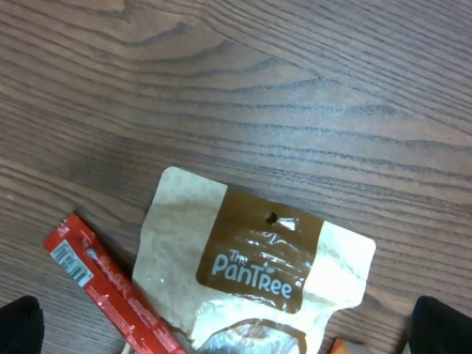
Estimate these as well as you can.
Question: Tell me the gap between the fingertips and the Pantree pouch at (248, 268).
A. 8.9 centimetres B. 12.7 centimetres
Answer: B.

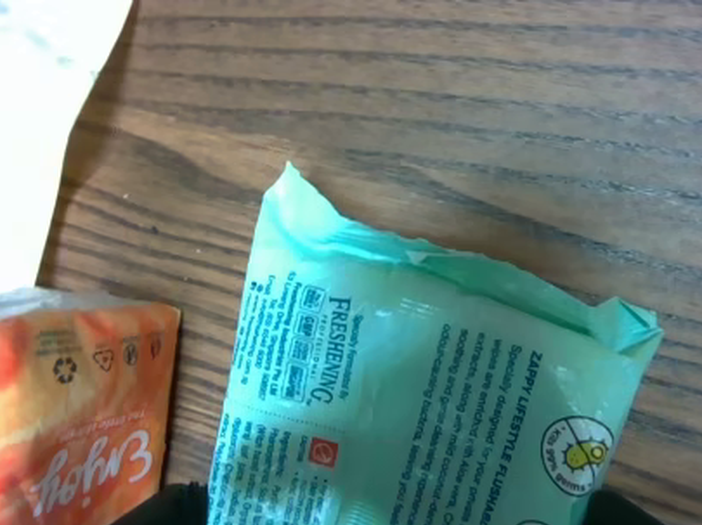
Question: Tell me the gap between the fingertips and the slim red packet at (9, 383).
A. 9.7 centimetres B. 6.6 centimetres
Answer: B.

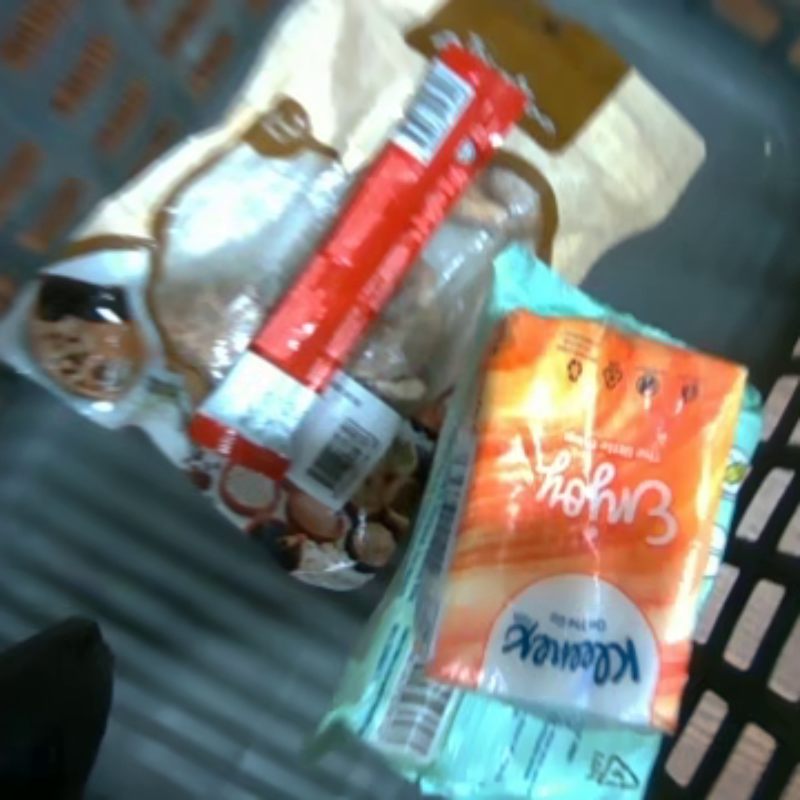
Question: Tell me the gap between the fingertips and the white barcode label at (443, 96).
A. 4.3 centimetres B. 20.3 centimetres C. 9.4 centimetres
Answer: B.

